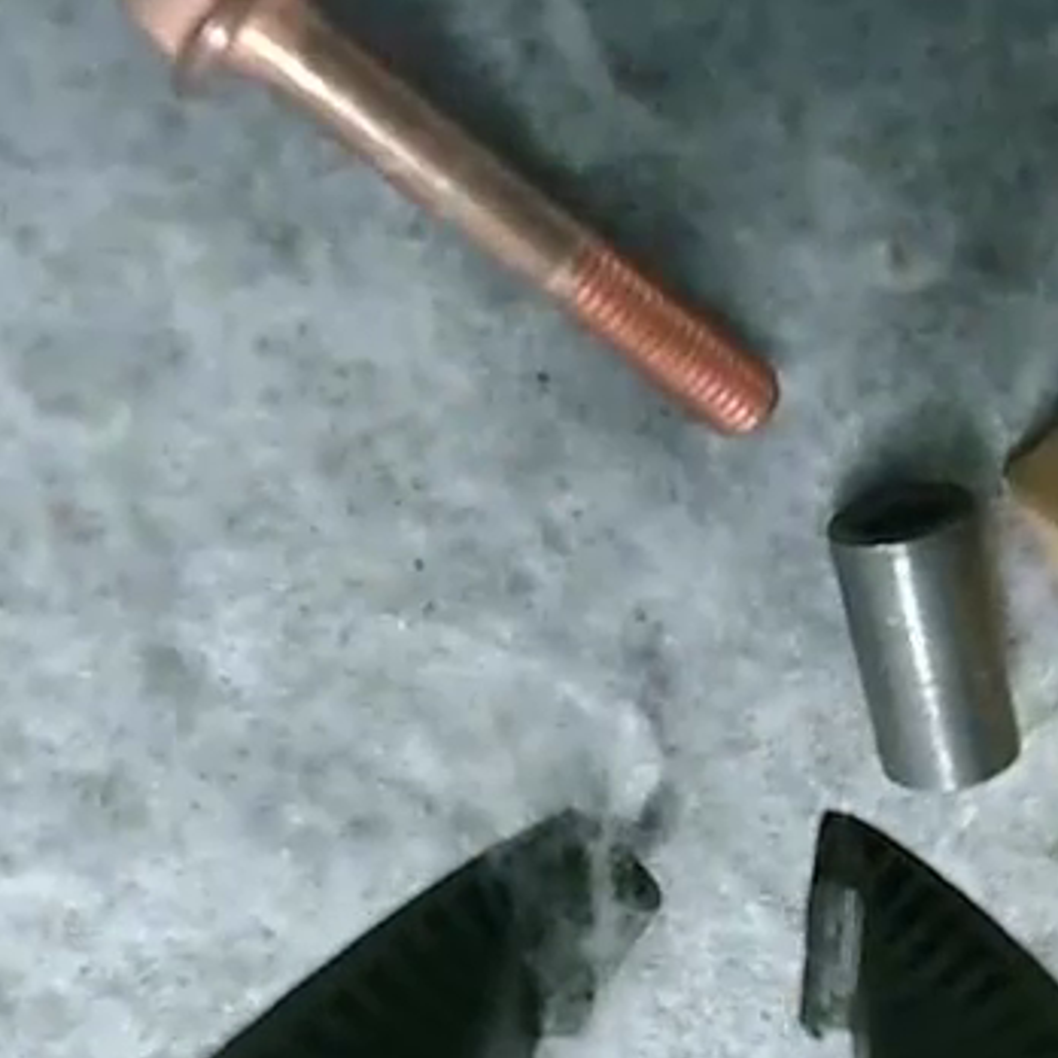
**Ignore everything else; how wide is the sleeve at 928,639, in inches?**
The sleeve at 928,639: about 0.7 in.

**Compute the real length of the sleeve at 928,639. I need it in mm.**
39 mm, roughly.

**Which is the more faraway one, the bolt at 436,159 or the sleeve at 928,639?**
I think the sleeve.

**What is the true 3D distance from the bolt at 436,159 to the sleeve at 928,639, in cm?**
Around 7.6 cm.

